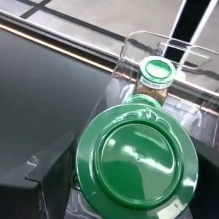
### How far are the gripper fingertips from the green lid at (137,154)?
I estimate 35 mm.

